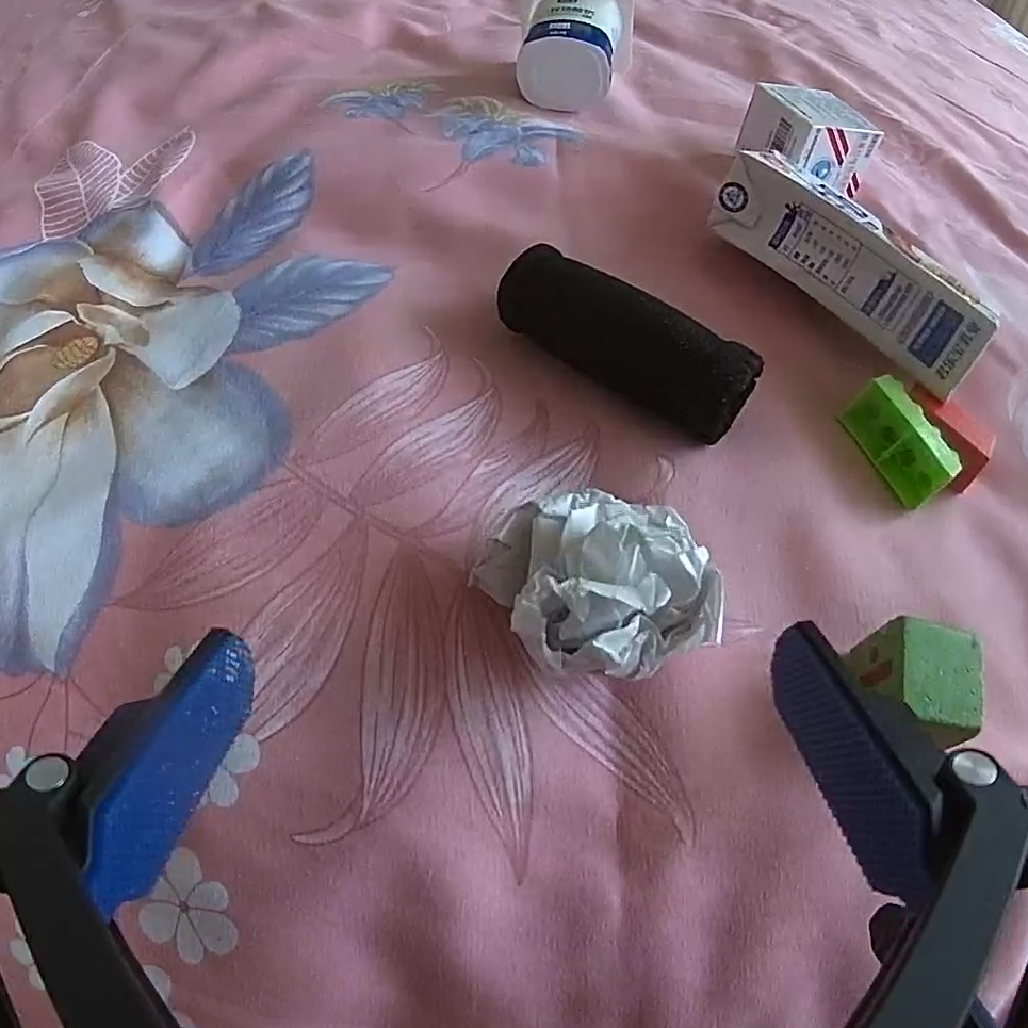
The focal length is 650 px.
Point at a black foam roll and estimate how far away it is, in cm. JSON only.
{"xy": [627, 345], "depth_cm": 19.5}
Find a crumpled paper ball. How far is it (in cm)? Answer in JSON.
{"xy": [601, 588], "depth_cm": 13.8}
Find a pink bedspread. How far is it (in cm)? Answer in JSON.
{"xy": [404, 972], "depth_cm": 11.3}
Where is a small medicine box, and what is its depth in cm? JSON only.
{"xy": [809, 135], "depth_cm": 24.7}
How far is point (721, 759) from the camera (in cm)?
14.5
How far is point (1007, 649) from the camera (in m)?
0.165
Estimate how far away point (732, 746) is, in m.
0.147
